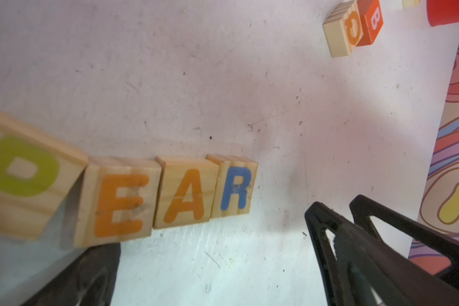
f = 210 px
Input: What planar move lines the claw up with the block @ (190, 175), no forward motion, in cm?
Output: 1 cm left, 2 cm up
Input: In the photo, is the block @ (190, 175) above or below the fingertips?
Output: above
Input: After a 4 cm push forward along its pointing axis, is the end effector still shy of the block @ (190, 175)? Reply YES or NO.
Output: NO
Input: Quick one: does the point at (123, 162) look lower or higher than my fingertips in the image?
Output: higher
